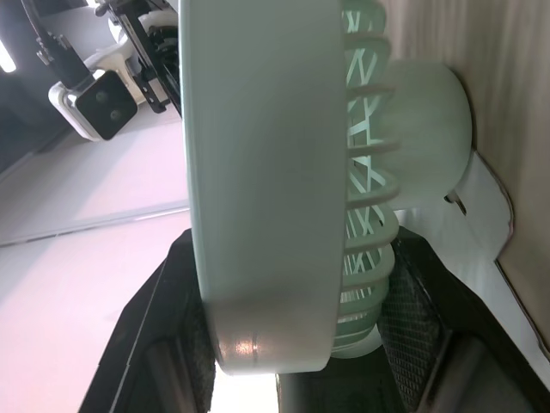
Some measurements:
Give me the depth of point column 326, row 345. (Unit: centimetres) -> Roughly 7.1 cm.
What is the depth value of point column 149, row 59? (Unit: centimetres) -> The camera is 23.0 cm from point column 149, row 59.
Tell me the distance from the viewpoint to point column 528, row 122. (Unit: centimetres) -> The depth is 8.8 cm.
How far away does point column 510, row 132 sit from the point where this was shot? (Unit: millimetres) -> Its depth is about 96 mm.
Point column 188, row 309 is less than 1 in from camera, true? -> nope
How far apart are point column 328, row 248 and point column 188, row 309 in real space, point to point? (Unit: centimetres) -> Somewhere around 2.7 cm.
